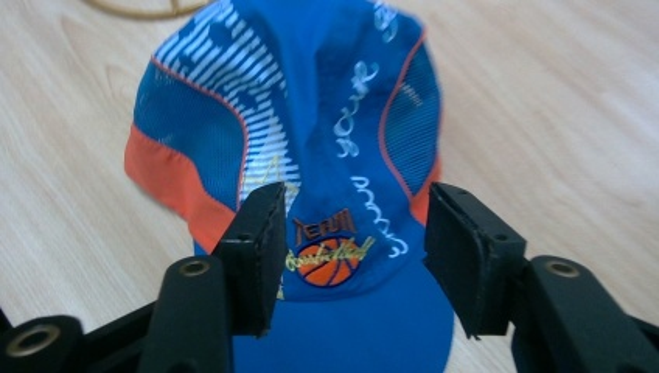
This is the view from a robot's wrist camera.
From the lens, the basketball logo at <330, 260> is about 15.6 cm away.
From the lens, the spot at <532, 286> is about 6.5 cm away.
From the lens, the spot at <86, 151> is about 22.5 cm away.
From the lens, the spot at <585, 227> is about 23.7 cm away.
From the lens, the spot at <373, 27> is about 14.4 cm away.
From the lens, the spot at <134, 80> is about 24.3 cm away.
